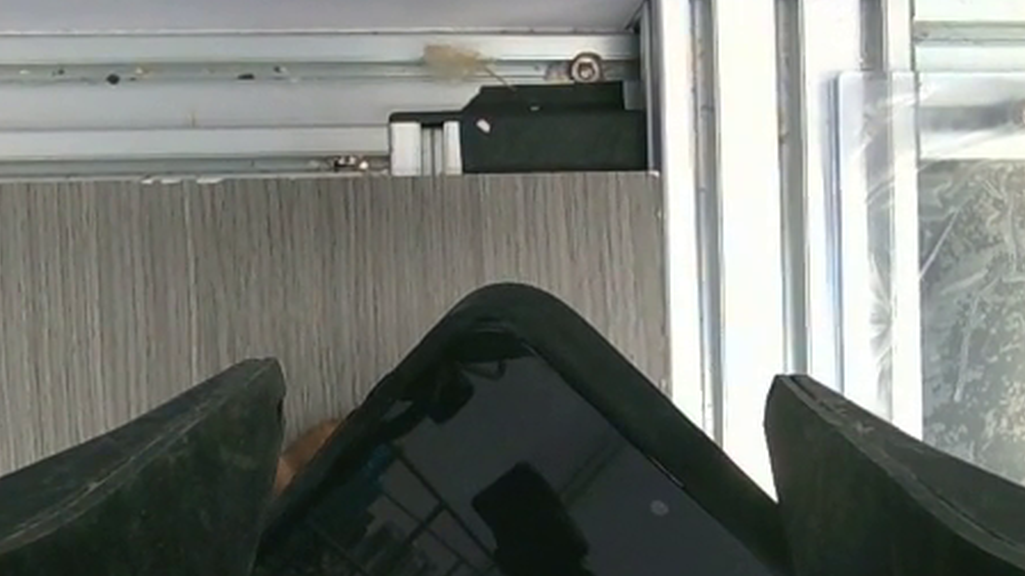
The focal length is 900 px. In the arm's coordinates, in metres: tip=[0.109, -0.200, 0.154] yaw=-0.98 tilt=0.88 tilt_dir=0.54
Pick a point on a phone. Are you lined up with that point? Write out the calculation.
Phone: pixel (515, 554)
Going straight down, the gripper lands at: (519, 397)
Error right in the picture ≈ 0.000 m
Error up in the picture ≈ -0.027 m
Picture right, in the arm's axes = (cos(yaw), sin(yaw)) = (cos(-0.98), sin(-0.98)) = (0.557, -0.830)
Picture up, in the arm's axes = (-sin(yaw), cos(yaw)) = (0.830, 0.557)
Move = error right · picture right + error up · picture up = 0.000 · (0.557, -0.830) + (-0.027) · (0.830, 0.557) = (-0.022, -0.015) m
Goal = tip + move = (0.109, -0.200) + (-0.022, -0.015) = (0.087, -0.215) m
Length of the move = √((-0.022)² + (-0.015)²) = 0.027 m
Lined up (within 0.02 m)? 0.027 ≥ 0.02, so no
